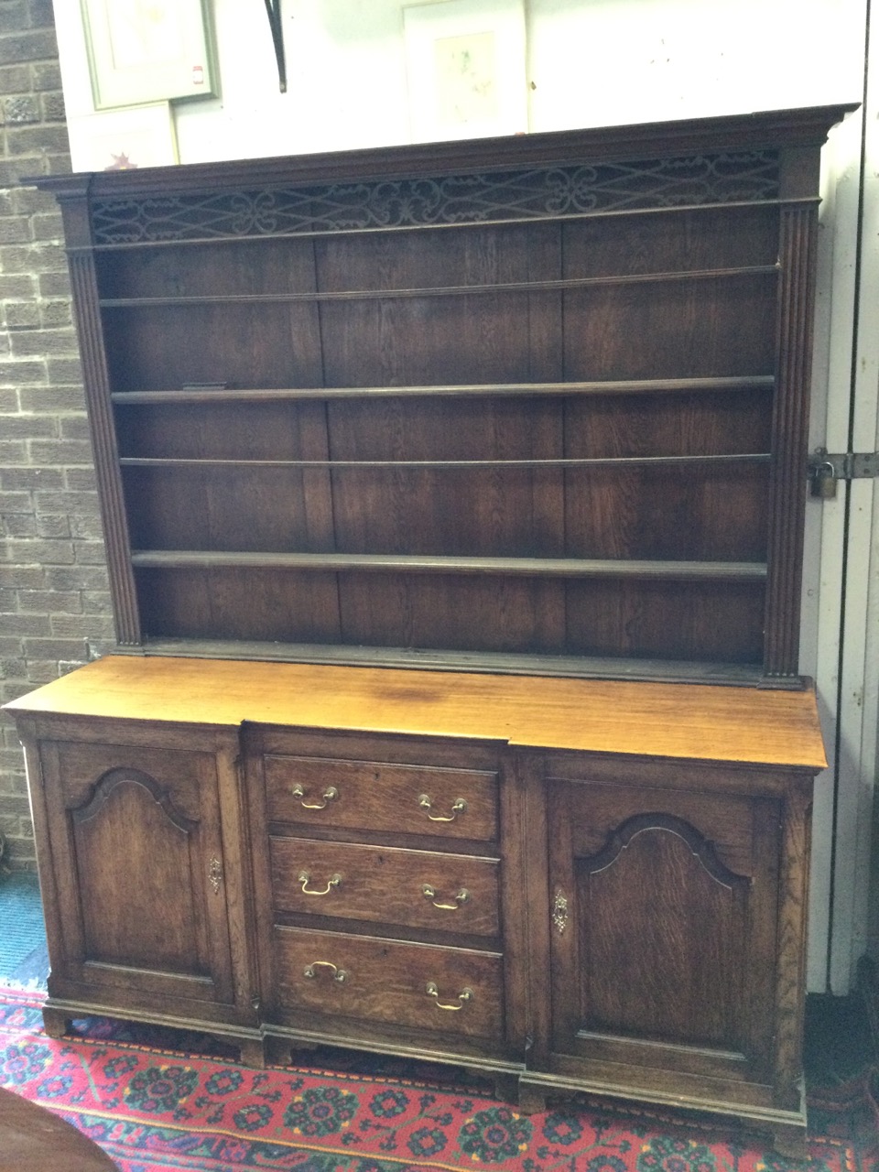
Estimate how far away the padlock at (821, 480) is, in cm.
223.4
